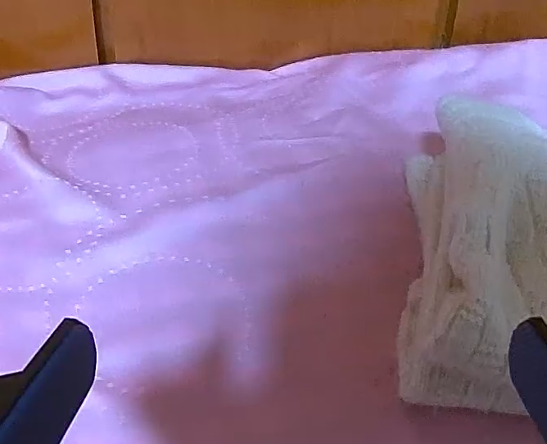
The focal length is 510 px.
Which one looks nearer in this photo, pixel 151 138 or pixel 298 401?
pixel 298 401

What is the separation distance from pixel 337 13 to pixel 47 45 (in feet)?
1.001

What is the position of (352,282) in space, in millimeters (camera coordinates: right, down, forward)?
(46, 35, 290)

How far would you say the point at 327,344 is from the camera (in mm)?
258

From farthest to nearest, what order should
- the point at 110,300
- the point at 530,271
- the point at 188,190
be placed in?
the point at 188,190 > the point at 110,300 > the point at 530,271

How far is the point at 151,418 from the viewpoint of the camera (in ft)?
0.733

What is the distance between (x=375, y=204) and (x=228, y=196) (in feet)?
0.328

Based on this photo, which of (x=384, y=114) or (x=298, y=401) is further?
(x=384, y=114)

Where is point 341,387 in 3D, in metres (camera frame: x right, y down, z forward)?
(0.033, 0.082, 0.239)

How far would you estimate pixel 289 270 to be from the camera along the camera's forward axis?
0.975 feet

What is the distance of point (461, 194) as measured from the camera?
0.247m

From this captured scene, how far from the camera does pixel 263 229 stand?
1.054 ft

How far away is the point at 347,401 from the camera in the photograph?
23.3cm

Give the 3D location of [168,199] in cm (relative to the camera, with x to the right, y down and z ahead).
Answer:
(-7.2, -1.5, 33.9)

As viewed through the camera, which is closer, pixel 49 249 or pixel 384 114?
pixel 49 249

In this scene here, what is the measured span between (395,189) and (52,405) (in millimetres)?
302

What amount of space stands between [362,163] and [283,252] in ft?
0.354

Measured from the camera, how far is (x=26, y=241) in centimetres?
30.2

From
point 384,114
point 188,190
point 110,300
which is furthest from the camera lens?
point 384,114

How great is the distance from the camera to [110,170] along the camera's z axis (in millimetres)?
360

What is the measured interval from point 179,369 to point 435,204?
18.2 centimetres

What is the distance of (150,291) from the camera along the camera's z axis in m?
0.282

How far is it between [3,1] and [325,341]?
43.7 cm
